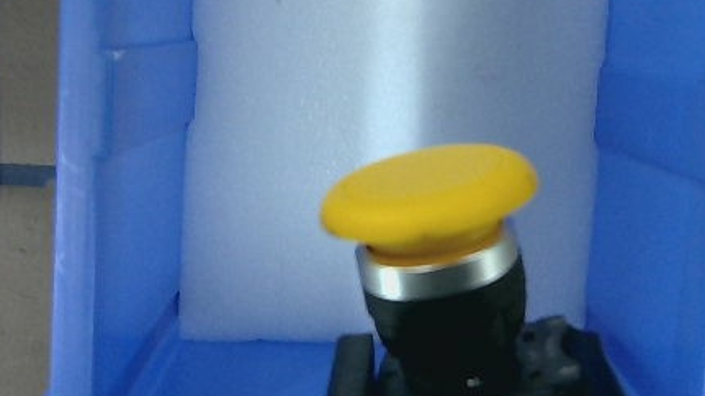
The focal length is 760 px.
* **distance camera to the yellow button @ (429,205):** 138 mm
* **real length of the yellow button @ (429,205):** 42 mm
